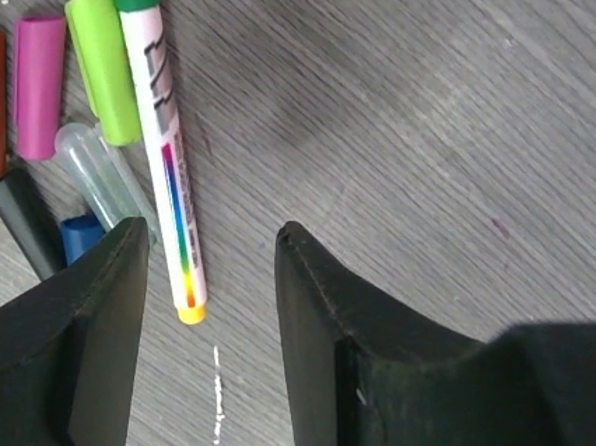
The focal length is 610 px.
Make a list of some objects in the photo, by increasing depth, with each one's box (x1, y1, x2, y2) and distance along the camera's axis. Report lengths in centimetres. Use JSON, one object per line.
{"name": "purple pen cap", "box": [13, 15, 66, 161], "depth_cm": 15.2}
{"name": "clear plastic cap", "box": [56, 123, 159, 243], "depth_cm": 17.0}

